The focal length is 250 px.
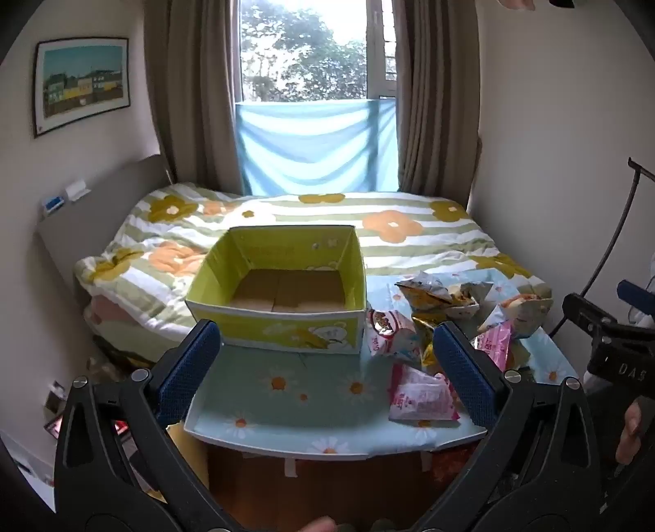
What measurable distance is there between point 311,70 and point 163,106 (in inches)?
39.79

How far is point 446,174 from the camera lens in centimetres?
146.3

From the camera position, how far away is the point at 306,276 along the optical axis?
60.3cm

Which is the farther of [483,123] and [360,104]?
[360,104]

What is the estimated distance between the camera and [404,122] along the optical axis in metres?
1.318

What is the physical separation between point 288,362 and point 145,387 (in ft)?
1.295

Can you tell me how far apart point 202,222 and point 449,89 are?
1.617 m

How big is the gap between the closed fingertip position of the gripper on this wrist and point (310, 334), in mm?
275

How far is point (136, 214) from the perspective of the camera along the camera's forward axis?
1.101m

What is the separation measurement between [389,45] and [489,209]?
1.218 meters

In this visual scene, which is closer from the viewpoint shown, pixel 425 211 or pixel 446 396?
pixel 446 396

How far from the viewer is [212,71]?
1.133m

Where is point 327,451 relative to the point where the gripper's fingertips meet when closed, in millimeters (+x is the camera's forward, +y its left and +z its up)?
(142, -1, -249)

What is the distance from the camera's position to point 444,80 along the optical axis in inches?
44.42

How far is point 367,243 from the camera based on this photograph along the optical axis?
1074 millimetres

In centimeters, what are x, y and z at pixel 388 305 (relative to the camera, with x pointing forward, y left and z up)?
(53.0, -13.5, -11.9)

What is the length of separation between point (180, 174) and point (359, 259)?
1566 mm

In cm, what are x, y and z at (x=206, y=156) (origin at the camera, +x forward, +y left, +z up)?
(154.7, 84.9, 66.5)

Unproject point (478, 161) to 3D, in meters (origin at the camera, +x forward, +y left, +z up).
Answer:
(1.301, -0.950, 0.554)

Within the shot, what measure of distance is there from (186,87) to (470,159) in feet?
6.123

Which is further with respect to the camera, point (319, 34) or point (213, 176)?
point (213, 176)

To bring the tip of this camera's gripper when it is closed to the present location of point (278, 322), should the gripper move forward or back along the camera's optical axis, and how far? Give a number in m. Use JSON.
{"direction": "forward", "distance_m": 0.236}

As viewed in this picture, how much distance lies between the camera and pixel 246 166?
1668mm

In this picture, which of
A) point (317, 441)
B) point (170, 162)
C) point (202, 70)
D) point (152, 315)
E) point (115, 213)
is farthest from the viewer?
point (170, 162)

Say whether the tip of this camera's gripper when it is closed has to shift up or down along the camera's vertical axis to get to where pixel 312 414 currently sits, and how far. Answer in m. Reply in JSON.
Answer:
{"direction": "down", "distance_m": 0.220}

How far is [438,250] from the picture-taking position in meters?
1.011

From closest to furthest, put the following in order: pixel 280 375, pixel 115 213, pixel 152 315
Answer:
1. pixel 280 375
2. pixel 152 315
3. pixel 115 213
